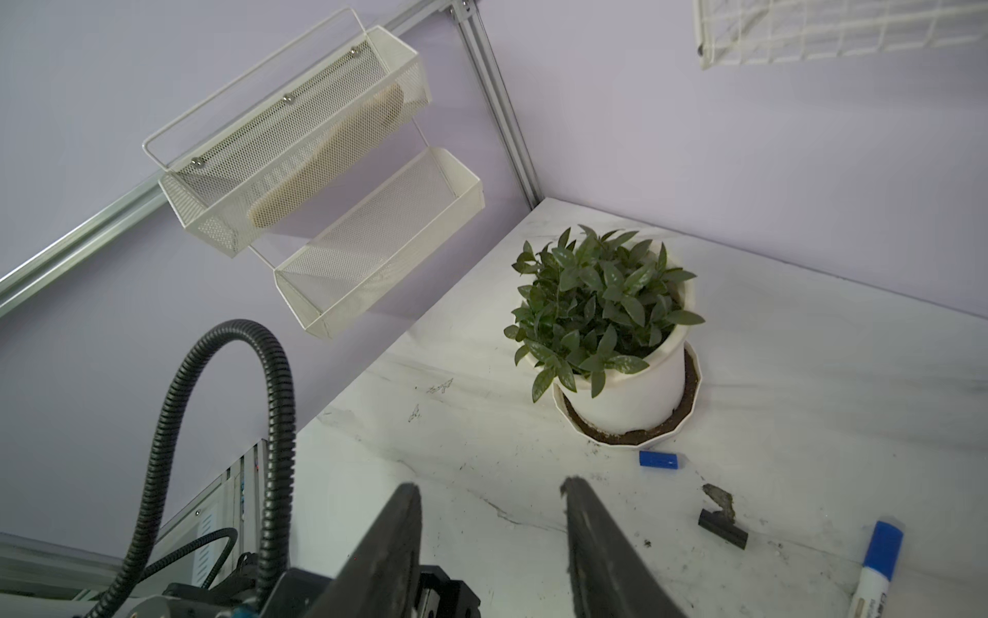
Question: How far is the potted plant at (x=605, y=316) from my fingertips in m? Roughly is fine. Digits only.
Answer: 0.20

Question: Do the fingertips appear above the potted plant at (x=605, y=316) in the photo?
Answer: no

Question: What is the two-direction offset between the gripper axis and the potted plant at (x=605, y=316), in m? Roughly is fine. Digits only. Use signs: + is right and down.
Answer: +0.09, +0.04

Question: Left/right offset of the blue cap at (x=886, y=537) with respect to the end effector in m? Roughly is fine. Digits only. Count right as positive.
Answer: +0.29

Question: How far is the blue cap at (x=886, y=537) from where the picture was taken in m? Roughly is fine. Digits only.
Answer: 0.25

